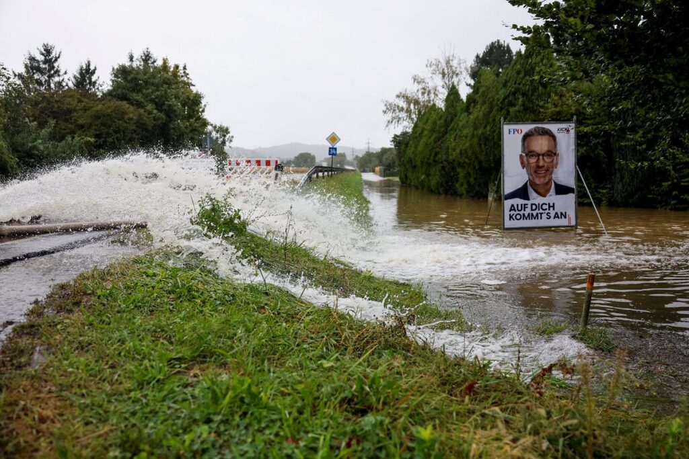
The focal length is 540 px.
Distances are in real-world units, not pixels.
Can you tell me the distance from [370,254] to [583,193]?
12.0 m

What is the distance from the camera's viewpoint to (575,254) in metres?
10.1

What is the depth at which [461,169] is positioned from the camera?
24.0m

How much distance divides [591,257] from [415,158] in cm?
2550

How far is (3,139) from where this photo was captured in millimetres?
15820

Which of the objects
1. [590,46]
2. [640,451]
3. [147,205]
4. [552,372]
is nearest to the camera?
[640,451]

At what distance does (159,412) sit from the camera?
2793 mm

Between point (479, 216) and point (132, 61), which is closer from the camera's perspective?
point (479, 216)

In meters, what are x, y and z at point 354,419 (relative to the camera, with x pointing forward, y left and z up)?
(2.88, -0.05, -1.01)

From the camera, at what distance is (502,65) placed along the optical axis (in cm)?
7056

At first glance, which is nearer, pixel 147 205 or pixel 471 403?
pixel 471 403

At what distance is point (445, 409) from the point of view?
307cm

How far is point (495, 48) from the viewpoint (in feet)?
242

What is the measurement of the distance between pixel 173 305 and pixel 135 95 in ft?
114

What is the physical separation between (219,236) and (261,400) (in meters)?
4.99

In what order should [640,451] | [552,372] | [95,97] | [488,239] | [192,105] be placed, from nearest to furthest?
[640,451] → [552,372] → [488,239] → [95,97] → [192,105]

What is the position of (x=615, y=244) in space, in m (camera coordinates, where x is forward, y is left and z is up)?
(11.12, -5.58, -0.30)

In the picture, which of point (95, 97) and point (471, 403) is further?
point (95, 97)

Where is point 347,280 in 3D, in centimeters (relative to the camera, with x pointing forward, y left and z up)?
(725, -4, -68)

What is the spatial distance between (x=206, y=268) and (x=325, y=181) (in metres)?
23.6

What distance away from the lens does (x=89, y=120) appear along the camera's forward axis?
25.8 metres

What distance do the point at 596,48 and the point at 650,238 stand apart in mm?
7599

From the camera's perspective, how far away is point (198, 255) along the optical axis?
6965 mm
